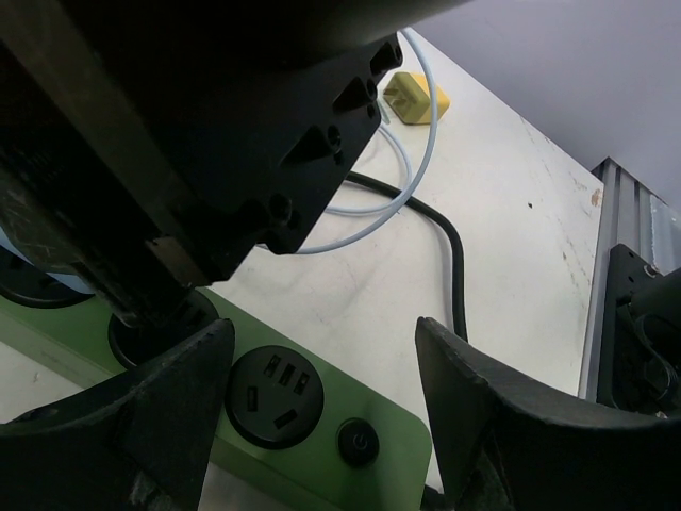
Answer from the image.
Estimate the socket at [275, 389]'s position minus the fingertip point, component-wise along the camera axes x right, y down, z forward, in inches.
(-0.7, 0.9, 0.0)
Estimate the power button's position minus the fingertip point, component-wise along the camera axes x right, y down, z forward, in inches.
(0.5, 1.6, 0.1)
